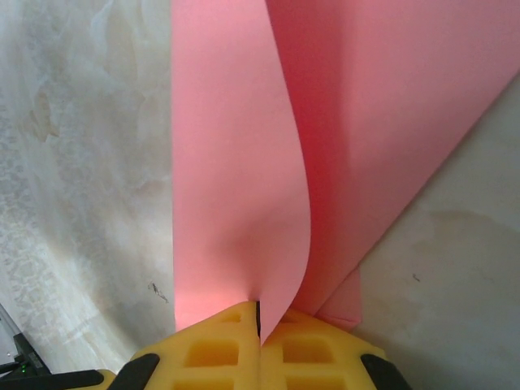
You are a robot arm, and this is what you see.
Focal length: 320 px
Query: Give the lateral move that would center the gripper on the pink paper at x=242, y=219. Reply in plain English.
Result: About 0.005 m to the left.
Query: How far ahead of the fingertips, along the gripper's axis, is the pink paper at x=242, y=219? Reply in plain English.
Result: 0.006 m.
Query: Vertical misalignment, gripper frame, to the pink paper at x=242, y=219: how much and which way? Reply in plain English.
Result: About 0.030 m up.
